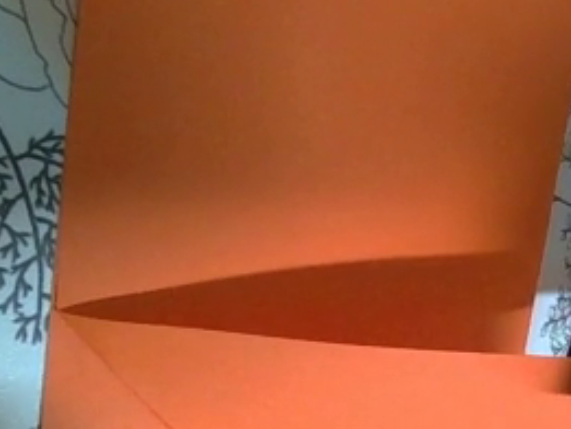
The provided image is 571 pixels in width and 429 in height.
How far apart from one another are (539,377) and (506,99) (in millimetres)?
49

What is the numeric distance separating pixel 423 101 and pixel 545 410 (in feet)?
0.214

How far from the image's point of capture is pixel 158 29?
0.339 feet

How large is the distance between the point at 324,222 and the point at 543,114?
57 millimetres

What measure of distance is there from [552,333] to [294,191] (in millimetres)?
82

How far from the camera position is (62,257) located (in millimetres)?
101

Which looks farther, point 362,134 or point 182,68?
point 362,134

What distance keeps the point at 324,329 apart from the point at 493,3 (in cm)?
6.1

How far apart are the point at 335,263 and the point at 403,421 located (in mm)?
33

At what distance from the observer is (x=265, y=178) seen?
11.7 cm

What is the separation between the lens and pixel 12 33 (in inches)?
3.66

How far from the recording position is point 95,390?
0.348ft

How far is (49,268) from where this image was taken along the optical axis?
10.0cm

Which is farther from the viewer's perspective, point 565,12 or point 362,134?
point 565,12

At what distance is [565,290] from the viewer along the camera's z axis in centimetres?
17.4

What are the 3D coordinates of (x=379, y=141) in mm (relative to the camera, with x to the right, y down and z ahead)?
(14, -11, 130)

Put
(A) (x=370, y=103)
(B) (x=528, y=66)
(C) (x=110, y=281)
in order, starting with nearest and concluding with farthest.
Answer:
(C) (x=110, y=281) → (A) (x=370, y=103) → (B) (x=528, y=66)

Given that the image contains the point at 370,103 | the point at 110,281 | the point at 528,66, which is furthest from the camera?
the point at 528,66

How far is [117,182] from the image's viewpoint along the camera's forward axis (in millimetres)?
103

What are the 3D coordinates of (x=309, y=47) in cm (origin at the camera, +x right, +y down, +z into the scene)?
(0.4, -2.2, 11.8)

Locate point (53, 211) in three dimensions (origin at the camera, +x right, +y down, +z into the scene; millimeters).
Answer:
(-25, 0, 99)

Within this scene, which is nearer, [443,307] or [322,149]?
[322,149]

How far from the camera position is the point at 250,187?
116mm
